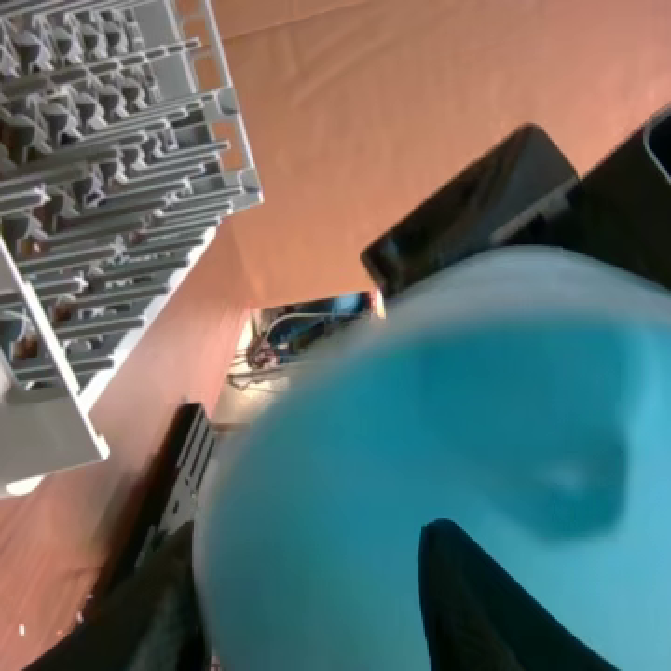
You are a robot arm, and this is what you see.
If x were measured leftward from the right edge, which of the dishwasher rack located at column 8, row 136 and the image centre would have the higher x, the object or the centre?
the object
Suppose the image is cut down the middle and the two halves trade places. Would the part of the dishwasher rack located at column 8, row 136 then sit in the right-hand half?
yes
